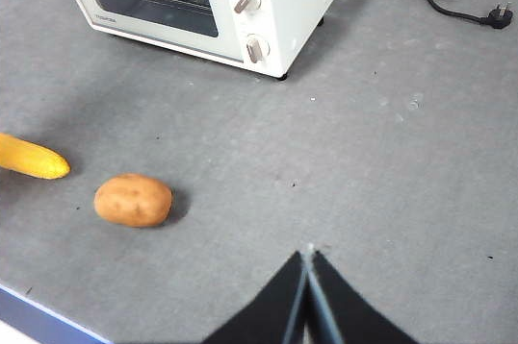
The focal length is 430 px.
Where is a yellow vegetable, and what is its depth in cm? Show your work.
Pixel: (17, 155)
Edge pixels: (25, 173), (34, 144)
Span in the image = √((34 − 25)² + (173 − 144)²) = 30 px
Actual span ≈ 4.0 cm
Depth = focal length × actual span / span in the image = 430 × 4.0 / 30 = 57.3 cm
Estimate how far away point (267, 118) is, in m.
0.636
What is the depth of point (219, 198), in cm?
56.1
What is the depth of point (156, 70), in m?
0.708
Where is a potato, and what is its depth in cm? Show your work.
Pixel: (133, 200)
Edge pixels: (97, 191), (170, 208)
Span in the image = √((170 − 97)² + (208 − 191)²) = 75 px
Actual span ≈ 8.8 cm
Depth = focal length × actual span / span in the image = 430 × 8.8 / 75 = 50.5 cm
